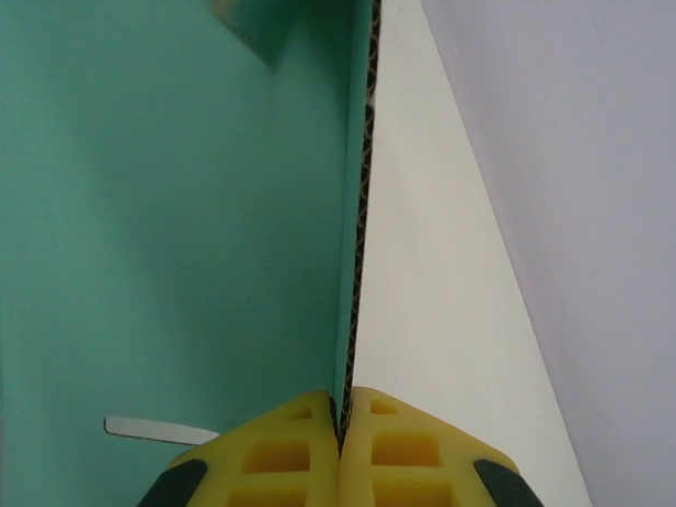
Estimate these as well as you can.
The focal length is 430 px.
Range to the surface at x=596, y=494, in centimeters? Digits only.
52.2

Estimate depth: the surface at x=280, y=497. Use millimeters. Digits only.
59

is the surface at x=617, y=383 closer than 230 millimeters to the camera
no

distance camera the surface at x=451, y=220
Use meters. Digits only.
0.378

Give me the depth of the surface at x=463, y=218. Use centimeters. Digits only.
39.6

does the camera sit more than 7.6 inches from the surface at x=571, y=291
yes

